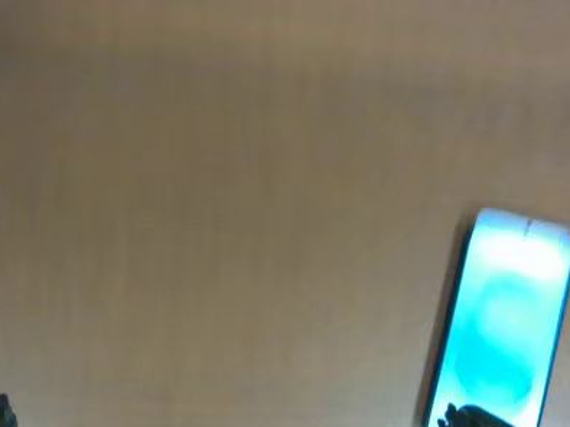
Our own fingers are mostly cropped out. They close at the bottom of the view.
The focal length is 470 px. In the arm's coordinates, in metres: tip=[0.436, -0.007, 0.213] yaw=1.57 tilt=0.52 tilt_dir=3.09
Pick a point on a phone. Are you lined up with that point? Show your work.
Phone: pixel (502, 325)
Where the gripper would land: (224, 330)
Offset right in the image ≈ 0.190 m
Offset up in the image ≈ 0.005 m
Image right, in the arm's axes = (cos(yaw), sin(yaw)) = (cos(1.57), sin(1.57)) = (0.001, 1.000)
Image up, in the arm's axes = (-sin(yaw), cos(yaw)) = (-1.000, 0.001)
Move = offset right * image right + offset up * image up = 0.190 * (0.001, 1.000) + 0.005 * (-1.000, 0.001) = (-0.005, 0.190) m
Target = tip + move = (0.436, -0.007) + (-0.005, 0.190) = (0.431, 0.183) m
Distance to move = sqrt((-0.005)^2 + 0.190^2) = 0.190 m
Lined up (within 0.02 m)? 0.190 >= 0.02, so no
